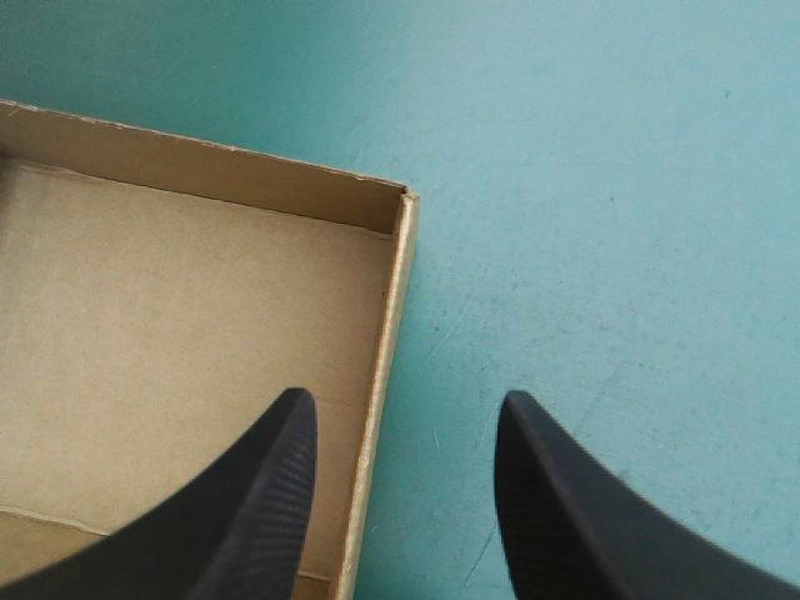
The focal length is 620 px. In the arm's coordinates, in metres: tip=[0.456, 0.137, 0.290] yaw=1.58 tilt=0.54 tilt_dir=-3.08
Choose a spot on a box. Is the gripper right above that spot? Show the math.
Box: at (164, 288)
Where the gripper would land: (410, 403)
Offset right in the image: about -0.131 m
Offset up in the image: about 0.057 m
Image right, in the arm's axes = (cos(yaw), sin(yaw)) = (cos(1.58), sin(1.58)) = (-0.009, 1.000)
Image up, in the arm's axes = (-sin(yaw), cos(yaw)) = (-1.000, -0.009)
Move = offset right * image right + offset up * image up = -0.131 * (-0.009, 1.000) + 0.057 * (-1.000, -0.009) = (-0.056, -0.132) m
New position = tip + move = (0.456, 0.137) + (-0.056, -0.132) = (0.400, 0.005) m
Distance to move = sqrt((-0.056)^2 + (-0.132)^2) = 0.143 m
Lined up (within 0.02 m)? 0.143 >= 0.02, so no
